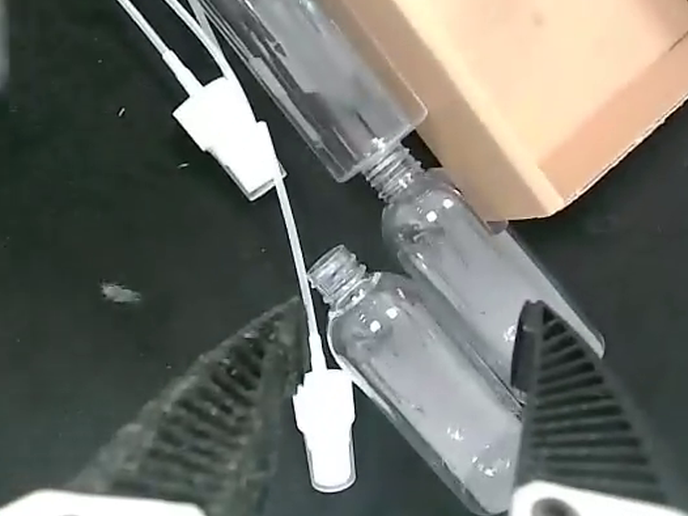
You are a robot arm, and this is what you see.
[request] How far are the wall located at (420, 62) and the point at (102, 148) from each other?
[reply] 118mm
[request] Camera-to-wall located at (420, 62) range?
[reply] 190mm
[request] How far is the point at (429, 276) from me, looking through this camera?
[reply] 219mm
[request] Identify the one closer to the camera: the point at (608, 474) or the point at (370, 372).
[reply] the point at (608, 474)
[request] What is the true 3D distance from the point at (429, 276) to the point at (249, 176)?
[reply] 75mm
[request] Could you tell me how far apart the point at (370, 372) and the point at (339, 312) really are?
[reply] 25mm
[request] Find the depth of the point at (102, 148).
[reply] 217mm
